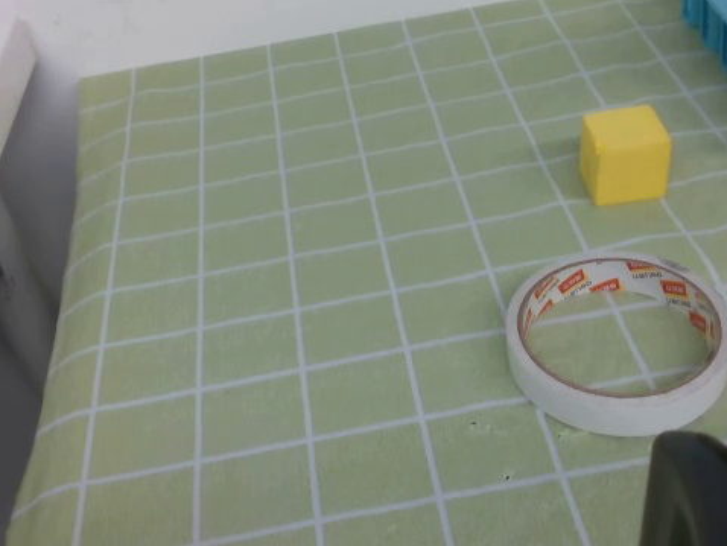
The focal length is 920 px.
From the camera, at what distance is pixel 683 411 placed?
0.37 m

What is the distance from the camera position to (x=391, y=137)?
1.883 ft

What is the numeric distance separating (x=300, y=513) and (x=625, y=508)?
127 millimetres

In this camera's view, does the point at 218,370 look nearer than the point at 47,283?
Yes

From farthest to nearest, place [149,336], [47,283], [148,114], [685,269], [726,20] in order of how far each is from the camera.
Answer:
1. [47,283]
2. [148,114]
3. [726,20]
4. [149,336]
5. [685,269]

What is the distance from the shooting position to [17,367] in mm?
802

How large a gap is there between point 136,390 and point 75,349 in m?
0.05

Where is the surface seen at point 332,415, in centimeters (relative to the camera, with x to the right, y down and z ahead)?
(-1.4, 6.3, 41.0)

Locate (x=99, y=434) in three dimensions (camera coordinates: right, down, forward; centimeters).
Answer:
(-11.9, 7.3, 42.1)

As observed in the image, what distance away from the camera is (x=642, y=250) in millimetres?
463

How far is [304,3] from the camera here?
67.0 cm

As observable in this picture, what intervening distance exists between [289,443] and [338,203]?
172 mm

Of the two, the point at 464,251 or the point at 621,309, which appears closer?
the point at 621,309

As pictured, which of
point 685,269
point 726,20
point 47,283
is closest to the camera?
point 685,269

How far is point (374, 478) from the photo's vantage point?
1.252ft

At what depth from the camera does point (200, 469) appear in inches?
15.68

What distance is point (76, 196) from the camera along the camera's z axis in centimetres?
58.2

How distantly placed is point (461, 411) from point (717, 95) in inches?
11.26

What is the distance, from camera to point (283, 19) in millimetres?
676

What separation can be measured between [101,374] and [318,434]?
0.12 meters

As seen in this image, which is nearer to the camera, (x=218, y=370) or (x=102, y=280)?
(x=218, y=370)

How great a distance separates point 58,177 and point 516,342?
0.47 meters

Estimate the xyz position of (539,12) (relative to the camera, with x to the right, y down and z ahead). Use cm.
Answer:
(12.7, -18.8, 66.7)
